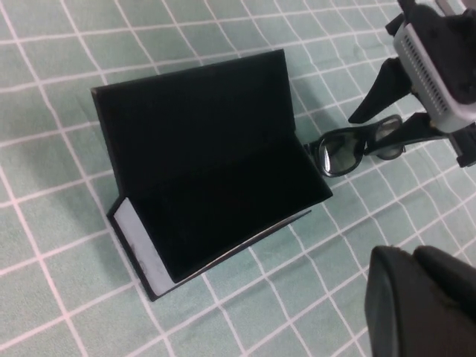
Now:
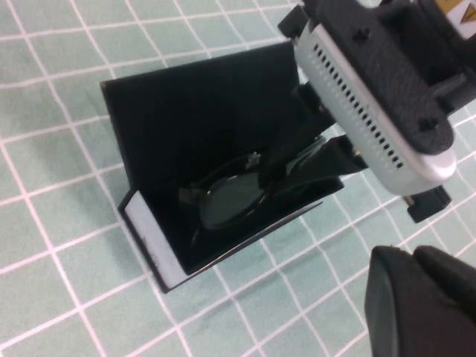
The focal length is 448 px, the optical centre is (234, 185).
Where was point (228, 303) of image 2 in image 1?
[216, 311]
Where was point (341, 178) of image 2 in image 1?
[331, 186]
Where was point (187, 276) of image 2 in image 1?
[175, 284]
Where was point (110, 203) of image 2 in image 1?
[99, 209]
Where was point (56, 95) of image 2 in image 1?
[46, 101]
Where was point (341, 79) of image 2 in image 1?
moved
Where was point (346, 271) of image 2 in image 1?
[334, 279]
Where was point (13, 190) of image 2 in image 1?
[2, 195]
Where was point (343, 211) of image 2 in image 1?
[332, 220]
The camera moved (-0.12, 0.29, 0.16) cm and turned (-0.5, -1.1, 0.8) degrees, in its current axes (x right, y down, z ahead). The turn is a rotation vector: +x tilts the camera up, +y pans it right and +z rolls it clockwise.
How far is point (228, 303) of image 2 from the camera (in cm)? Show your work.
Match in image 1: (216, 311)
Lens distortion: small
Corrected for the turn = (216, 311) rotated by (0.5, 1.1, -0.8) degrees = (226, 307)
Parallax in y = 307 - 303 = 4 px, too small to triangulate
Estimated depth ≈ 32.0 cm
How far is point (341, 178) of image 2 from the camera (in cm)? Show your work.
Match in image 1: (331, 186)
Lens distortion: small
Corrected for the turn = (331, 186) rotated by (0.5, 1.1, -0.8) degrees = (340, 181)
Parallax in y = 181 - 178 = 3 px, too small to triangulate
Estimated depth ≈ 42.7 cm
